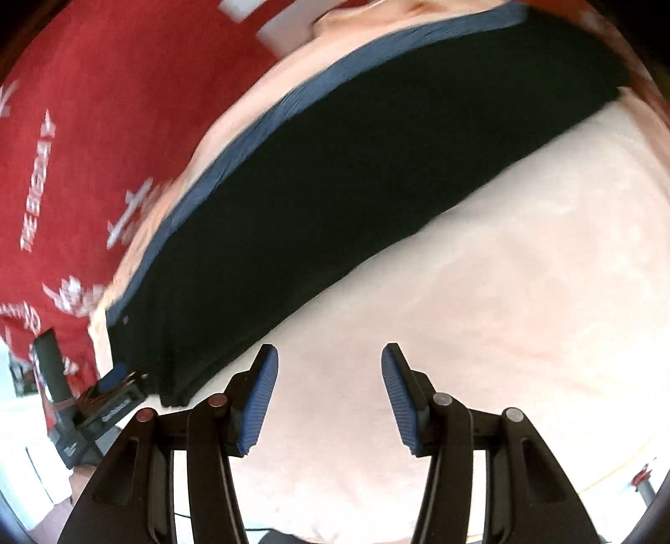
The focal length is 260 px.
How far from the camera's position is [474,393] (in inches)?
5.05

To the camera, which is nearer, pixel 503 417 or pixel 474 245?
pixel 503 417

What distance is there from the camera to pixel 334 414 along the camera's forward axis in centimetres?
15.1

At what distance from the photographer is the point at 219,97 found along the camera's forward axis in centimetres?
21.0

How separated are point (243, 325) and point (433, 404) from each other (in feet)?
0.49

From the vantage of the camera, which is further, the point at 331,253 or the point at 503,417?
the point at 331,253

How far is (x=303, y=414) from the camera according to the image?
0.16 metres

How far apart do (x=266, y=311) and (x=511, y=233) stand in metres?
0.17

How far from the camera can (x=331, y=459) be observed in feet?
0.49

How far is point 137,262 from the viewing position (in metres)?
0.36

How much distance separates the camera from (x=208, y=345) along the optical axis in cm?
19.6

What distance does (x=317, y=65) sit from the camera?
0.644 feet

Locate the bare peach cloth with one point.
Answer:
(482, 314)

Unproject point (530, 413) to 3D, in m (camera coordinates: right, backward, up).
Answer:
(0.124, -0.112, -0.082)

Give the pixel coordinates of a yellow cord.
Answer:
(614, 472)

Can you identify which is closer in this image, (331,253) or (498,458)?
(498,458)

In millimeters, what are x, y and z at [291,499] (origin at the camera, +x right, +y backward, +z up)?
(-37, -168, -190)

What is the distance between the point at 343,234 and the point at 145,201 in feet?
1.00

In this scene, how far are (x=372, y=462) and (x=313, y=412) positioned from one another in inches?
2.07
